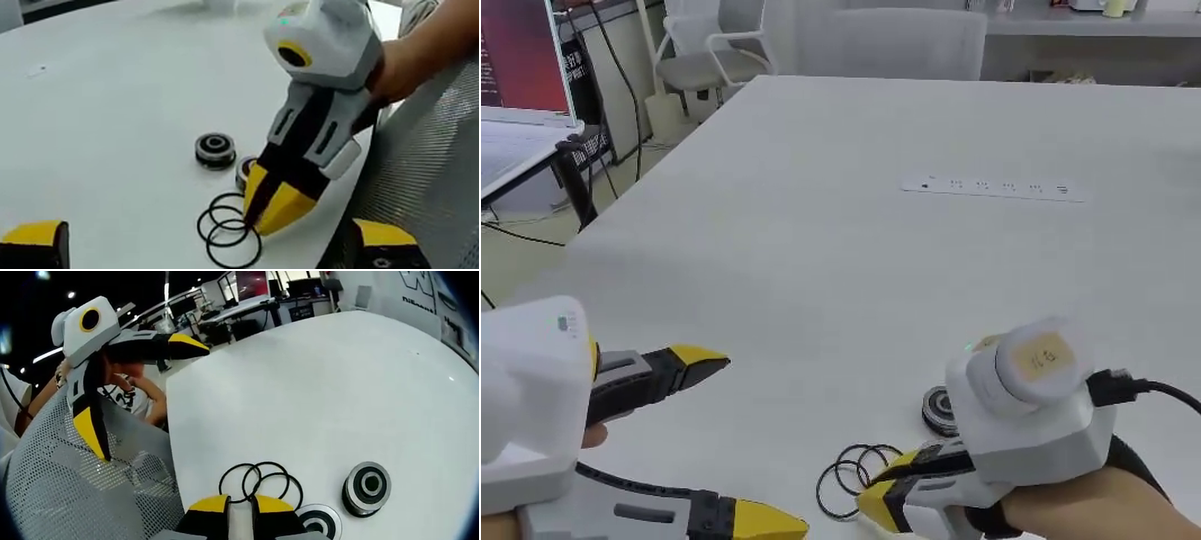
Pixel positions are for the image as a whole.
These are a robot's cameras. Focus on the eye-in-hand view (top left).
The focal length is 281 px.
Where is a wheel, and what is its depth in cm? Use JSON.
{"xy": [216, 150], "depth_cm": 28.6}
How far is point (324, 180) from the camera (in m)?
0.190
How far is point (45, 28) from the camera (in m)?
0.825
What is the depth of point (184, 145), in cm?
31.9
